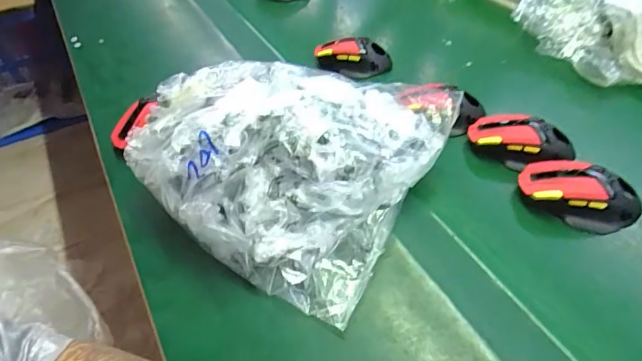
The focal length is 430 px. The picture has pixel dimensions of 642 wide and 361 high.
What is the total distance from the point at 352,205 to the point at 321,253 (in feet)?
0.191

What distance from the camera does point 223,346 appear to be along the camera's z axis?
41.2 centimetres

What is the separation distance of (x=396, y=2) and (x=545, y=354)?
2.643ft

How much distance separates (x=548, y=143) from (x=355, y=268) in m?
0.262

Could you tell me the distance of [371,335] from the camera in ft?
1.267

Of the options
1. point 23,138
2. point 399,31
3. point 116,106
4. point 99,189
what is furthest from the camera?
point 23,138

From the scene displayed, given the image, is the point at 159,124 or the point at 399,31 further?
the point at 399,31

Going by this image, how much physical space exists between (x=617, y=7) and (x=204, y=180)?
55.2 cm

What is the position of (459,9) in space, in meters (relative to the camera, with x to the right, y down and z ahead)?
(0.252, -0.312, 0.789)

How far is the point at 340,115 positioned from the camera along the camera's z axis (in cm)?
45.1

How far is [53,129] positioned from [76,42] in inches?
41.79

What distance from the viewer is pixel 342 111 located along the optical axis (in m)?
0.456

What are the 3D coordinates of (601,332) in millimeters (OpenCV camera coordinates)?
(250, 136, 386)

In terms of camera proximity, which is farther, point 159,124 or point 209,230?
point 159,124

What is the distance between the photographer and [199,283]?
442 millimetres

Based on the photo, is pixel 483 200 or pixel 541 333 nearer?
pixel 541 333

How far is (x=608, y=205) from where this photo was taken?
0.427 meters

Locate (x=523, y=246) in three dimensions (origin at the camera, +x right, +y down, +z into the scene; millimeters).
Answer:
(206, 67, 441)

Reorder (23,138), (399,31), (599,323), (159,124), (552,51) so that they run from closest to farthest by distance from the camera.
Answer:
(599,323), (159,124), (552,51), (399,31), (23,138)

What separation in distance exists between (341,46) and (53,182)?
1.336m

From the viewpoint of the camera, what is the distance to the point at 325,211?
43.0 cm

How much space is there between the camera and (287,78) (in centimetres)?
47.5

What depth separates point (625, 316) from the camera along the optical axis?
1.265ft
